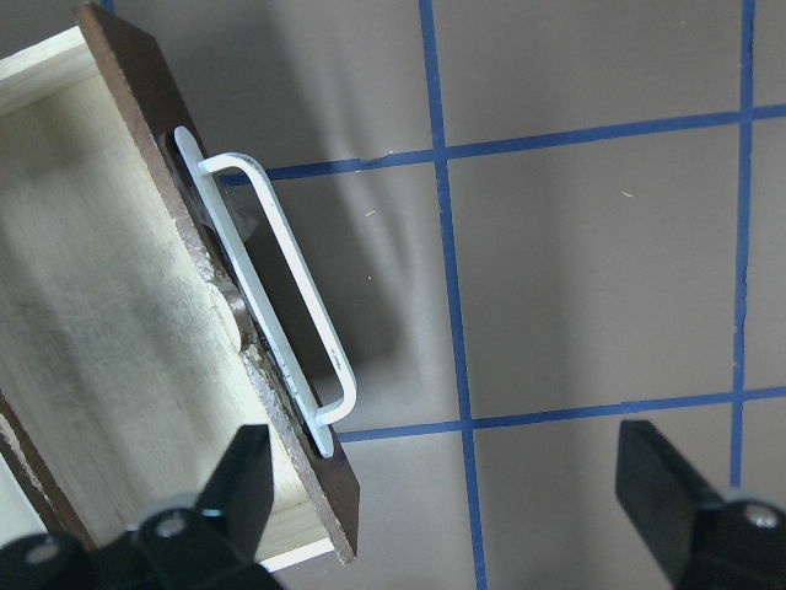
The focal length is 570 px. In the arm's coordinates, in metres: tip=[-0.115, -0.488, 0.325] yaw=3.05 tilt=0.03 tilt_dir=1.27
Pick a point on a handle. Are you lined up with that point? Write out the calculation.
Handle: at (317, 417)
Where the gripper would land: (427, 250)
Offset right in the picture ≈ -0.068 m
Offset up in the picture ≈ -0.073 m
Picture right, in the arm's axes = (cos(yaw), sin(yaw)) = (cos(3.05), sin(3.05)) = (-0.996, 0.091)
Picture up, in the arm's axes = (-sin(yaw), cos(yaw)) = (-0.091, -0.996)
Move = offset right × picture right + offset up × picture up = -0.068 × (-0.996, 0.091) + (-0.073) × (-0.091, -0.996) = (0.074, 0.067) m
New position = tip + move = (-0.115, -0.488) + (0.074, 0.067) = (-0.041, -0.421) m
Length of the move = √(0.074² + 0.067²) = 0.100 m
Lined up (within 0.02 m)? 0.100 ≥ 0.02, so no
